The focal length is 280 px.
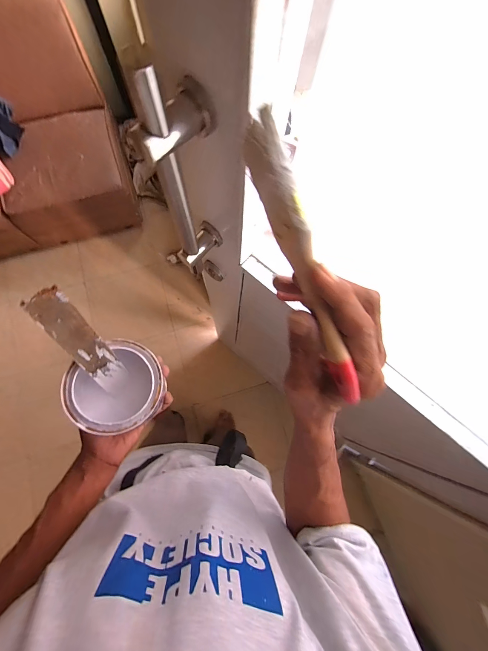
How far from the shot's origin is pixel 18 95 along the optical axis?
123.5 cm

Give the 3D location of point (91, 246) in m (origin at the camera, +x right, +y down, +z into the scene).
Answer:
(-0.846, -0.435, 1.535)

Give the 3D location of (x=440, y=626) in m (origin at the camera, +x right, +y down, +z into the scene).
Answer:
(0.757, 1.156, 1.064)

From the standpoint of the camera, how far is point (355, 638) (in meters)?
0.210

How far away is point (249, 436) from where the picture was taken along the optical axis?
4.371ft

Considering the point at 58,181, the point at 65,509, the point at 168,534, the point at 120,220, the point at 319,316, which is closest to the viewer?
the point at 319,316

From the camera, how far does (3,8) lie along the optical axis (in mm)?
1089

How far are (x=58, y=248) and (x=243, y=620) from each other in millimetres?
1772

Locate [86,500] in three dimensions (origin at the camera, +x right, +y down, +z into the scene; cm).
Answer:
(-21.0, 23.2, 36.8)

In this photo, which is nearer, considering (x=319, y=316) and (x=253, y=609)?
(x=319, y=316)

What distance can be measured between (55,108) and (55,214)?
0.492m

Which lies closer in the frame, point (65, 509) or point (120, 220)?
point (65, 509)

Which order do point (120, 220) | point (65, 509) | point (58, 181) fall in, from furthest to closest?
1. point (120, 220)
2. point (58, 181)
3. point (65, 509)

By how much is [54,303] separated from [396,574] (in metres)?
1.737

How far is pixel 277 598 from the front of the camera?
0.232m

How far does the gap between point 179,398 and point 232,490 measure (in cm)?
108.7

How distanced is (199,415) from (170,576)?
117.3 cm

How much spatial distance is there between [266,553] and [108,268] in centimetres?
158.3

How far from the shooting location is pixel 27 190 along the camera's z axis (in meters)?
1.229

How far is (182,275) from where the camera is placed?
152.3 cm

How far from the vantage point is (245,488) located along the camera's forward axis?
1.336 ft

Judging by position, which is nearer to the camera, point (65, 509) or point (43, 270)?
point (65, 509)

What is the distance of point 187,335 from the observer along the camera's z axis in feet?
4.812
